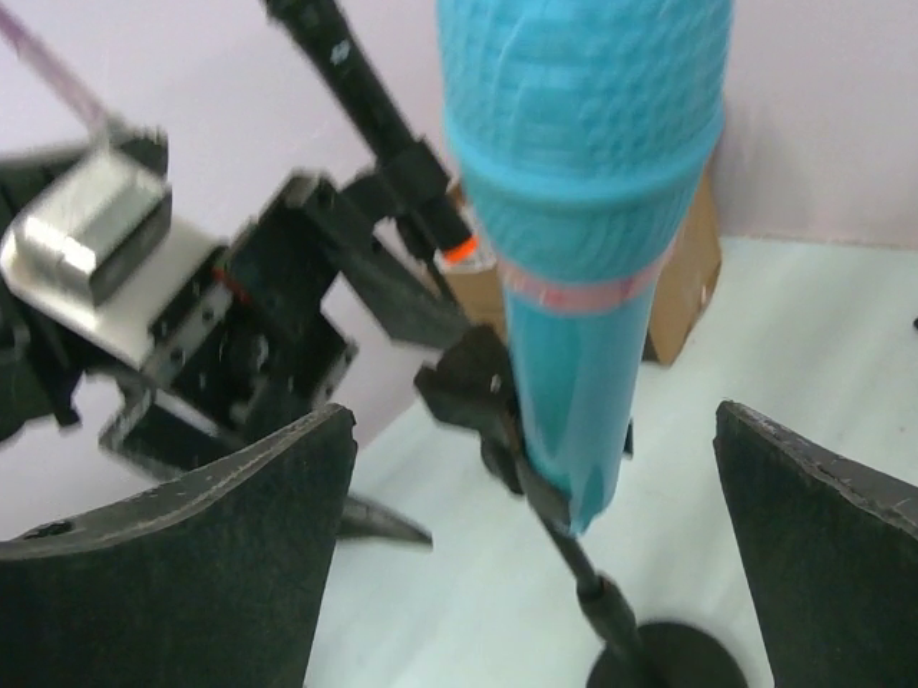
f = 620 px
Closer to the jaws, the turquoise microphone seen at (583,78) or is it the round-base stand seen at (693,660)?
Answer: The turquoise microphone
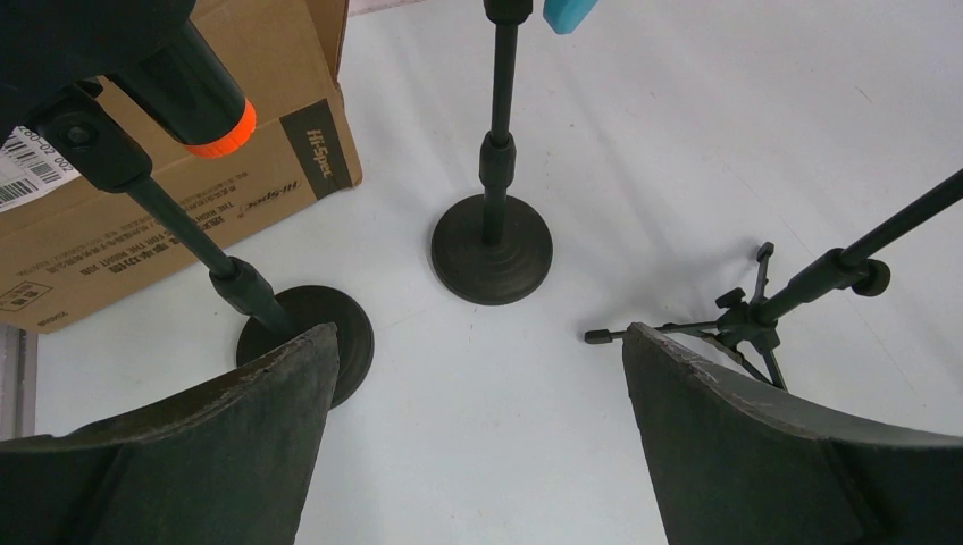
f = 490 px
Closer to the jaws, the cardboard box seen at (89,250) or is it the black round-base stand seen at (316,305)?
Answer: The black round-base stand
